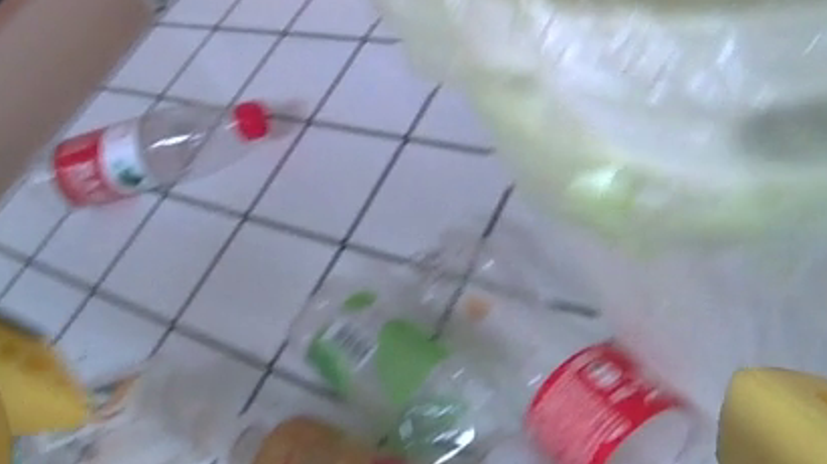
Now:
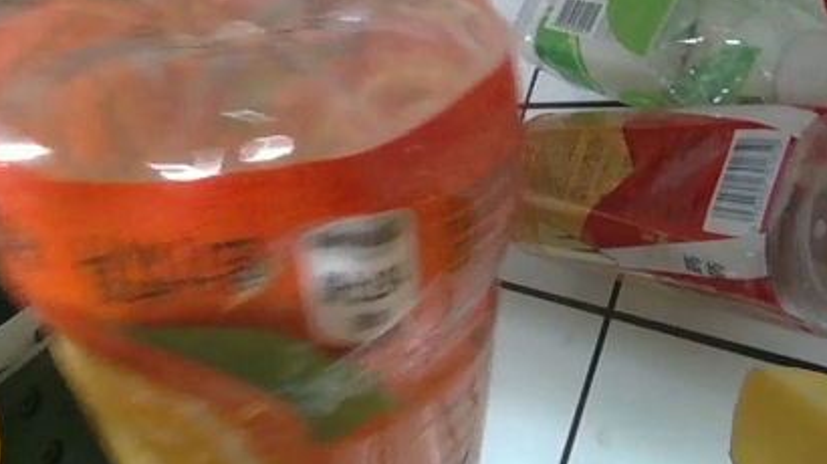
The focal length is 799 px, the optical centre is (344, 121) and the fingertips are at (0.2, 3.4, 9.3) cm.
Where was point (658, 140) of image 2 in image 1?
out of view
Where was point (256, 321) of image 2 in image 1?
out of view
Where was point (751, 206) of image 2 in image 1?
out of view
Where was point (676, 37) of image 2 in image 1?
[423, 399]
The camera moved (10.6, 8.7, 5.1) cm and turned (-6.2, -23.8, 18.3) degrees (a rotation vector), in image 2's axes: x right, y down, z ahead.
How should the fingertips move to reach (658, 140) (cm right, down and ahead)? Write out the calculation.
In image 1: out of view, so can't triangulate
Depth ≈ 27.7 cm
Right of the camera = (x - centre x) · depth / focal length = (658 - 344) · 27.7 / 799 = 10.9 cm
Down from the camera = (y - centre y) · depth / focal length = (140 - 121) · 27.7 / 799 = 0.7 cm
From the fingertips = (right, down, depth) - fingertips = (10.9, 0.7, 27.7) - (0.2, 3.4, 9.3) = (10.7, -2.7, 18.4) cm
Would closing now pinch that exact spot? no
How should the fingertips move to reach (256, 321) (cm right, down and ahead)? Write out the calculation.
In image 1: out of view, so can't triangulate
Depth ≈ 8.5 cm
Right of the camera = (x - centre x) · depth / focal length = (256 - 344) · 8.5 / 799 = -0.9 cm
Down from the camera = (y - centre y) · depth / focal length = (321 - 121) · 8.5 / 799 = 2.1 cm
From the fingertips = (right, down, depth) - fingertips = (-0.9, 2.1, 8.5) - (0.2, 3.4, 9.3) = (-1.1, -1.3, -0.8) cm
Would closing now pinch that exact spot? maybe
